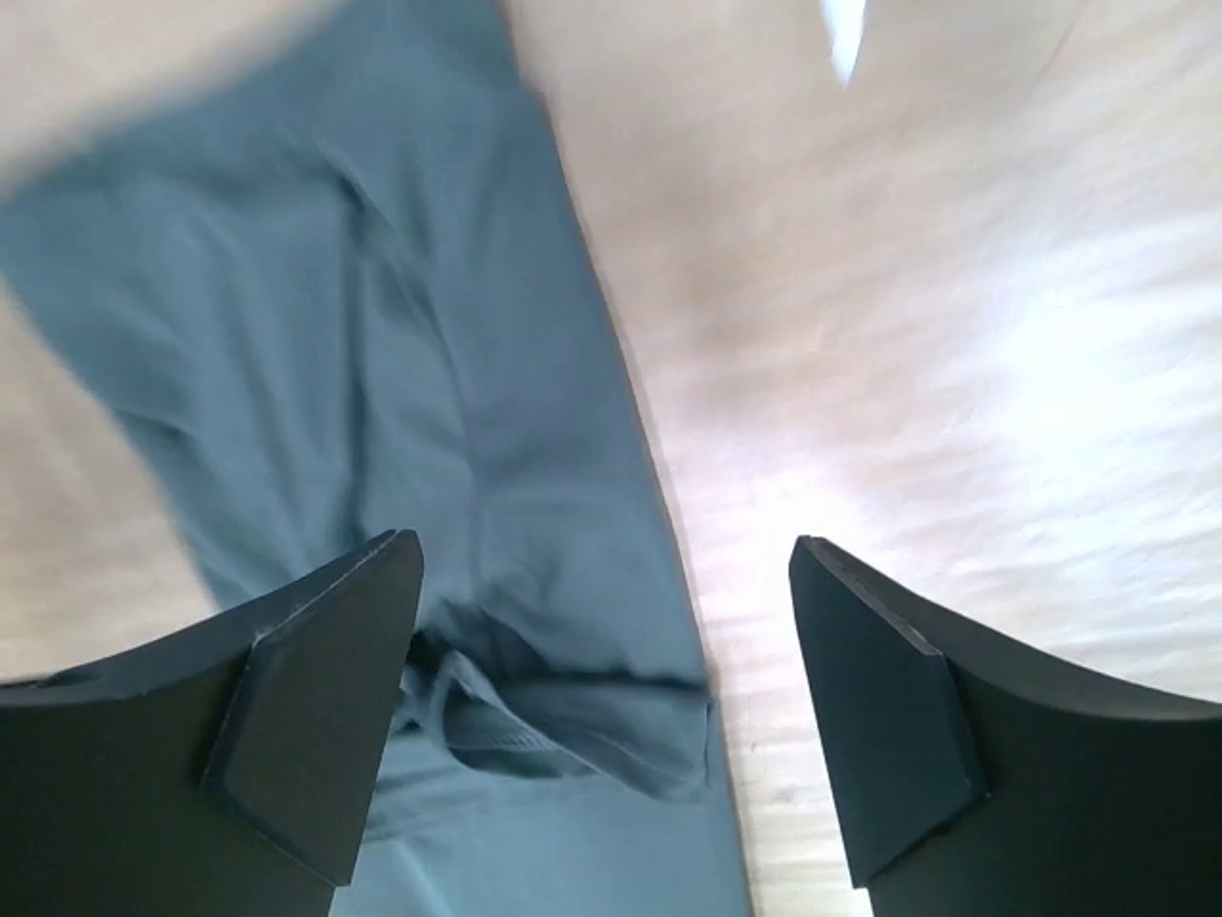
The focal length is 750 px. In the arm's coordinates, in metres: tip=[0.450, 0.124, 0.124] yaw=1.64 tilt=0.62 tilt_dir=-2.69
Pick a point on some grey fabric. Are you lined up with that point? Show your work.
Grey fabric: pixel (316, 277)
Going straight down, the gripper lands at: (695, 411)
Offset right in the image: about -0.134 m
Offset up in the image: about 0.043 m
Image right, in the arm's axes = (cos(yaw), sin(yaw)) = (cos(1.64), sin(1.64)) = (-0.069, 0.998)
Image up, in the arm's axes = (-sin(yaw), cos(yaw)) = (-0.998, -0.069)
Move = offset right * image right + offset up * image up = -0.134 * (-0.069, 0.998) + 0.043 * (-0.998, -0.069) = (-0.034, -0.137) m
Target = tip + move = (0.450, 0.124) + (-0.034, -0.137) = (0.416, -0.013) m
Distance to move = sqrt((-0.034)^2 + (-0.137)^2) = 0.141 m
Lined up (within 0.02 m)? 0.141 >= 0.02, so no
